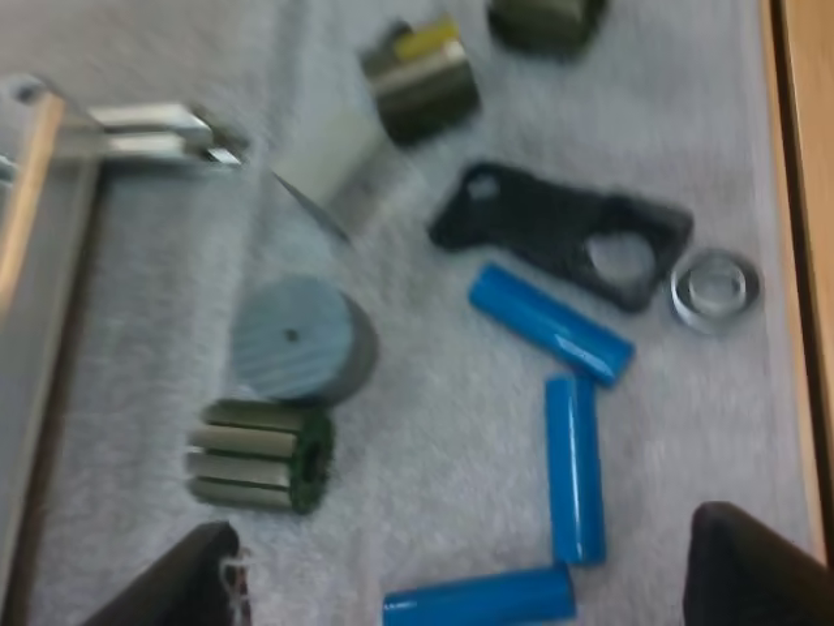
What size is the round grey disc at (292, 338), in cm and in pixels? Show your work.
True span ≈ 5.3 cm
Opposite edges: (231, 335), (376, 344)
Span in the image = √((376 - 231)² + (344 - 335)²) = 145 px
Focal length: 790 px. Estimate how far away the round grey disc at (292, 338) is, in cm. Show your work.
Distance = focal length × true span / span in the image = 790 × 5.3 / 145 = 28.9 cm
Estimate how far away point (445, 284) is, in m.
0.309
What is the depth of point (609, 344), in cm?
27.5
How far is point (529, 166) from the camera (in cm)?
31.6
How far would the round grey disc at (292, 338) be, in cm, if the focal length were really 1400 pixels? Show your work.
Distance = focal length × true span / span in the image = 1400 × 5.3 / 145 = 51.2 cm
